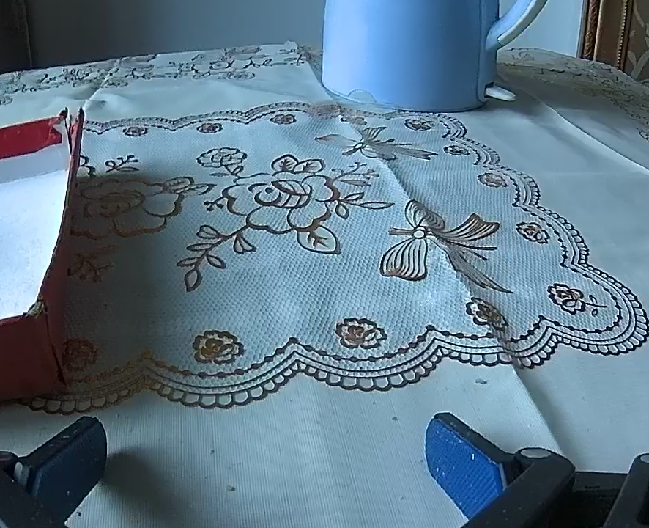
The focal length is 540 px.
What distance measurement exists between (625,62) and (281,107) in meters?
0.67

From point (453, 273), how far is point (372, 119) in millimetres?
199

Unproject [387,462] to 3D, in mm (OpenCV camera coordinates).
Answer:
(19, 57, 151)

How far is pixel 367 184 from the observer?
29.0 cm

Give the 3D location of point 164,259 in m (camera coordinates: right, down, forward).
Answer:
(-0.070, -0.002, 0.233)

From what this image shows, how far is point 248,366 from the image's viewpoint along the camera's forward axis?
182 millimetres

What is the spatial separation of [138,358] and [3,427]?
54 mm

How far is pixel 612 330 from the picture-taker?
205 mm

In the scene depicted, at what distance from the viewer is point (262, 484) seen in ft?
0.47

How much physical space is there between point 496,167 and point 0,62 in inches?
48.47

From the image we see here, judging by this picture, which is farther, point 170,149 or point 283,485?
point 170,149

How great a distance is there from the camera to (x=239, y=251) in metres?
0.24

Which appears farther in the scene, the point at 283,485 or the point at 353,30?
the point at 353,30

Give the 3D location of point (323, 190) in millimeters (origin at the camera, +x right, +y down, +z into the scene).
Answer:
(0, -38, 283)

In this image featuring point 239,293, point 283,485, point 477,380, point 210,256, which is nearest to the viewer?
point 283,485

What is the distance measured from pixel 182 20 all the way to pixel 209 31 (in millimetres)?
66

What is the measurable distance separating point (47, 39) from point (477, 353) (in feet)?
4.28

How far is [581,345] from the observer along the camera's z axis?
0.646 ft

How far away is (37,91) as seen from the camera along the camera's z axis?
45.9 centimetres

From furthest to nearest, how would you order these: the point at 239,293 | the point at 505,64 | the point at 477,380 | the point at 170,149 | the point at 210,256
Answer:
1. the point at 505,64
2. the point at 170,149
3. the point at 210,256
4. the point at 239,293
5. the point at 477,380

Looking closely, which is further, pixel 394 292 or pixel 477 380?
pixel 394 292

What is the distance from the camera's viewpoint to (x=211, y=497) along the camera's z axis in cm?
13.8

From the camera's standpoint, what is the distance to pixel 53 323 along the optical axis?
16.0 centimetres
